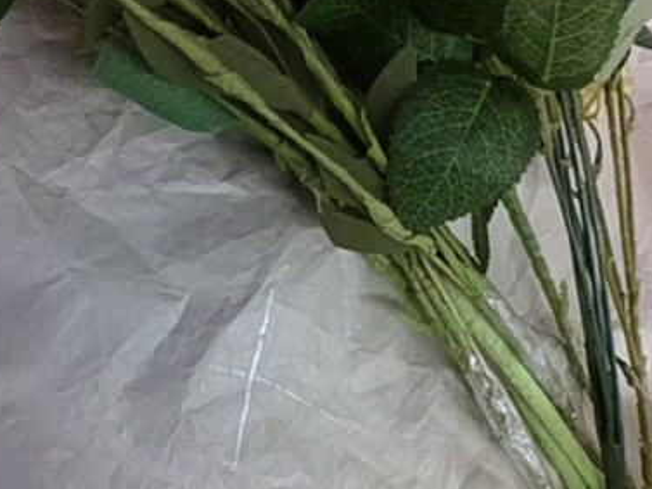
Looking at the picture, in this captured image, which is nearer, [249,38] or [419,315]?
[249,38]

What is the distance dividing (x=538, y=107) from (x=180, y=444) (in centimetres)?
12.2

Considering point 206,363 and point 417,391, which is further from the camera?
point 417,391

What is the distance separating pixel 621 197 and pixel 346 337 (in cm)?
12.6

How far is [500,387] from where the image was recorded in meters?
0.17

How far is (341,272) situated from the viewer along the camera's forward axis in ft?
0.57

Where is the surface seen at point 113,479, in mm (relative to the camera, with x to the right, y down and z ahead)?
(-50, 56, 126)

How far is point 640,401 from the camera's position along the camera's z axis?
0.20m

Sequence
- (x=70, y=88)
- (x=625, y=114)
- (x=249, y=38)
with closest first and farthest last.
(x=249, y=38)
(x=70, y=88)
(x=625, y=114)

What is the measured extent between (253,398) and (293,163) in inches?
2.45

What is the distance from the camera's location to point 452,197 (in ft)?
0.45

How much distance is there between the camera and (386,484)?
0.17 metres

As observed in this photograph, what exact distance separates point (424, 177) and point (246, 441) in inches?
3.19

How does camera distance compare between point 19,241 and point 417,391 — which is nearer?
point 19,241

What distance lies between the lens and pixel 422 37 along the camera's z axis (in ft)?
0.44

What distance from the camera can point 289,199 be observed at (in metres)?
0.17

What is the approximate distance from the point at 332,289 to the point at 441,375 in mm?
49

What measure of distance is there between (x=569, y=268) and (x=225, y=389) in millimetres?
158

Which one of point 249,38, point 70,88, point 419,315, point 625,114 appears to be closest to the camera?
point 249,38

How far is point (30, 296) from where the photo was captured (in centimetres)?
12.8

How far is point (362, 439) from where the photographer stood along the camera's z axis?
0.17m

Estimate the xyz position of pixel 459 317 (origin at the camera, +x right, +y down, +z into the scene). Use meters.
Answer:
(0.038, 0.021, 0.166)

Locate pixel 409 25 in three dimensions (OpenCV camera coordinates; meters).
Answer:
(0.020, -0.052, 0.133)
